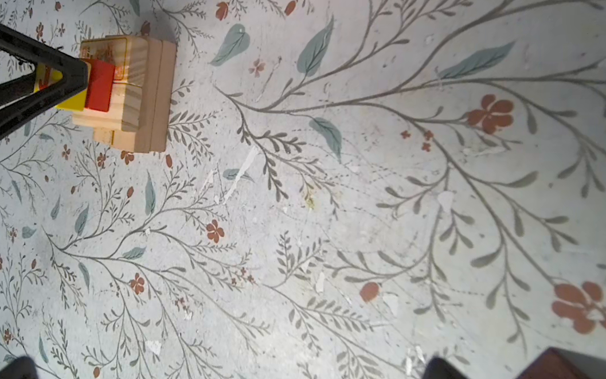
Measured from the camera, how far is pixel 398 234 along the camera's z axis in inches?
7.84

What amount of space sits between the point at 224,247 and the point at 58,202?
20.5cm

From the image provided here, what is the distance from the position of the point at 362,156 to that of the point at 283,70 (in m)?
0.067

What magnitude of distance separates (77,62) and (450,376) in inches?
8.58

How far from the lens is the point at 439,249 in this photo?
191 millimetres

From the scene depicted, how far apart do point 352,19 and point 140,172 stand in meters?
0.185

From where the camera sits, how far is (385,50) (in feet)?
0.653

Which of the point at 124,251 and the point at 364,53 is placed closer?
the point at 364,53

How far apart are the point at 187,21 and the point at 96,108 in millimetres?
88

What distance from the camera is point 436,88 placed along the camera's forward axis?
0.190m

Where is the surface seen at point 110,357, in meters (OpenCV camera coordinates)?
(-0.158, 0.128, 0.300)

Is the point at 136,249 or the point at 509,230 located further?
the point at 136,249

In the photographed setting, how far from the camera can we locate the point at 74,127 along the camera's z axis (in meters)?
0.323

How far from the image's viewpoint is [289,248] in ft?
0.741

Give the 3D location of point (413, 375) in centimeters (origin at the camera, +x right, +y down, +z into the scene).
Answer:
(4.8, 8.0, 19.8)

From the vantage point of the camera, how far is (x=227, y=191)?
0.245 metres

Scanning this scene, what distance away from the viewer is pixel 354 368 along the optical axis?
21.0 centimetres

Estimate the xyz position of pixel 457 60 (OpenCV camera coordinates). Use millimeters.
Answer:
(67, -55, 186)

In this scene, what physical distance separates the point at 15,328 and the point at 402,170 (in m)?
0.423

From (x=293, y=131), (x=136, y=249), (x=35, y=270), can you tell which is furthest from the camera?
(x=35, y=270)

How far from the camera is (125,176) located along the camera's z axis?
29.1cm

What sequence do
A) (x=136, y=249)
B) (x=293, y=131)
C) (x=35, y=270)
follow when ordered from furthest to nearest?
(x=35, y=270)
(x=136, y=249)
(x=293, y=131)

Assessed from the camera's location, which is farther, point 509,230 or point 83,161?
point 83,161
